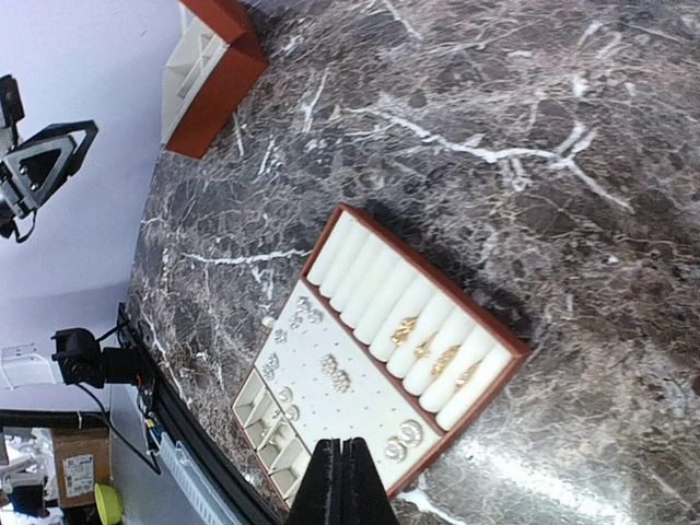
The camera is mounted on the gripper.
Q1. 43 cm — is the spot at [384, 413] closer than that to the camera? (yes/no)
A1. yes

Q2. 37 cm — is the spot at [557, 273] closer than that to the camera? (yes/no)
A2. yes

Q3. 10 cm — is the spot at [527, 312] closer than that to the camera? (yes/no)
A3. no

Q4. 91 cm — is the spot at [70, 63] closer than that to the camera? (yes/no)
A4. yes

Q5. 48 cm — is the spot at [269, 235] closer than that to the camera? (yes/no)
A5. yes

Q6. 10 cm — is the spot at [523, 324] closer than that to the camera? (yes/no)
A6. no

